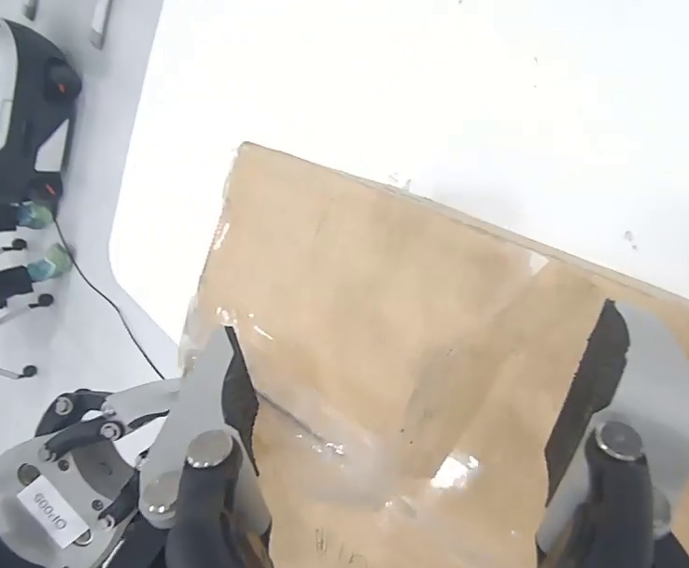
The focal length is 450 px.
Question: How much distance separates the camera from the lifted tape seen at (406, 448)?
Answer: 18.6 cm.

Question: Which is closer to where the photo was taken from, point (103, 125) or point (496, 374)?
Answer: Point (496, 374).

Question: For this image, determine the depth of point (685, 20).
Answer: 24.7 cm.

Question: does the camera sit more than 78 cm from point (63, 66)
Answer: Yes.

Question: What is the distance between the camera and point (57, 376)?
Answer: 219.7 cm.

